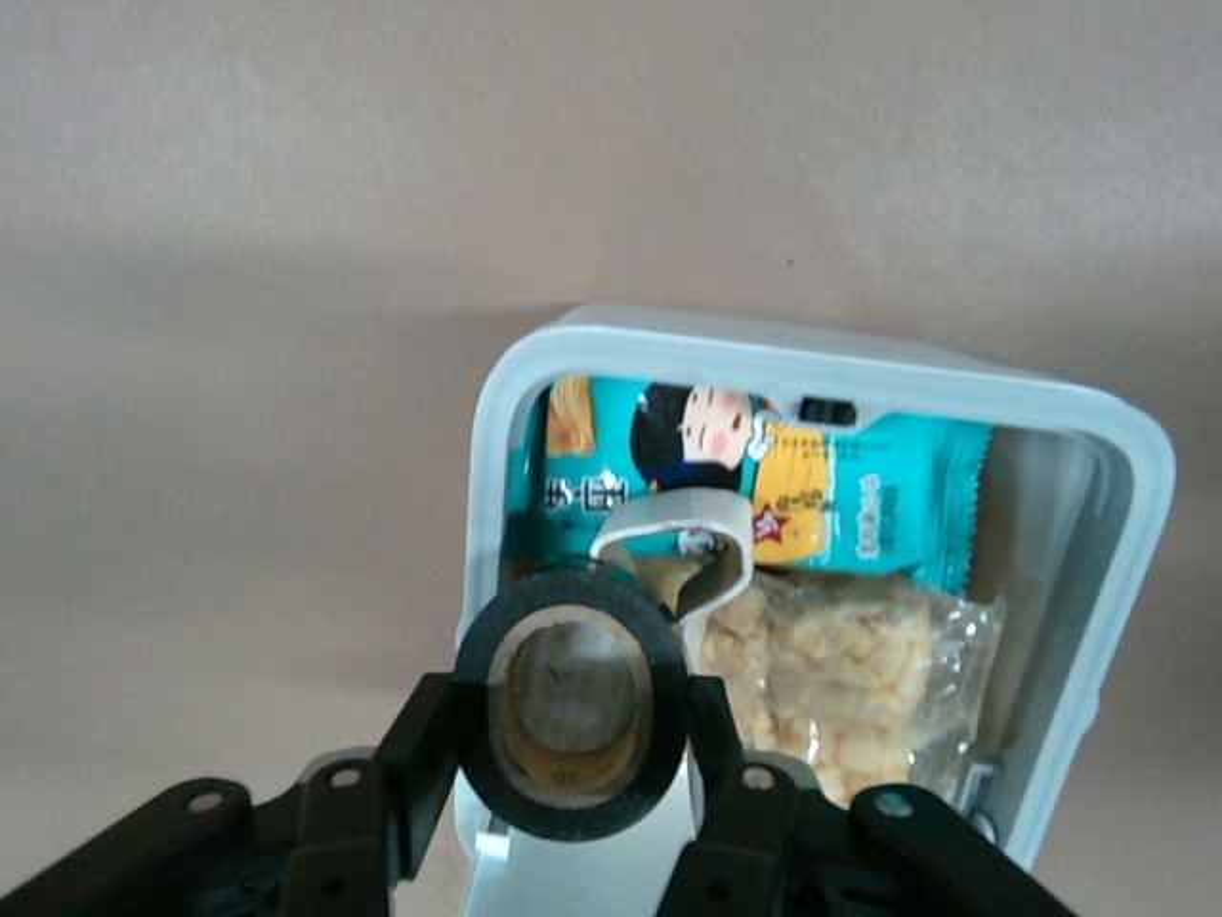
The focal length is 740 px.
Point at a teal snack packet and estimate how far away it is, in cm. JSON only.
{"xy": [875, 501], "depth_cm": 16.7}
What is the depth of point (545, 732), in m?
0.164
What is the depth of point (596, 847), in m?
0.189
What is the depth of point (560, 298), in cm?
26.5
